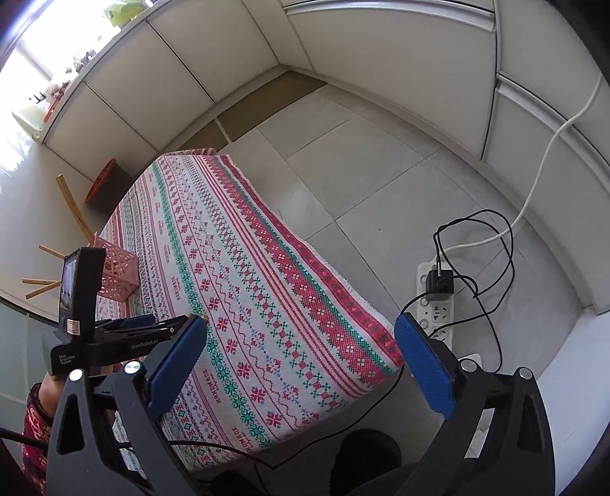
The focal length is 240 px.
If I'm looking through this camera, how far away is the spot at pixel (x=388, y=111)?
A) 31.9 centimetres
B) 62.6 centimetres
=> B)
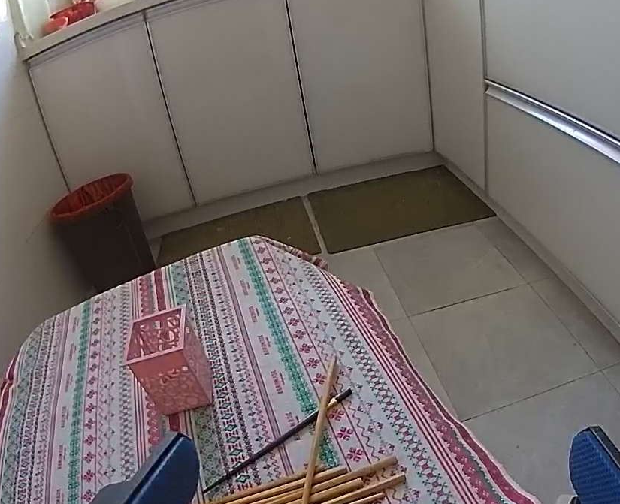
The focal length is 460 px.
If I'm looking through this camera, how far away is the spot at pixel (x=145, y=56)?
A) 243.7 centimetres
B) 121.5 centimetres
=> B)
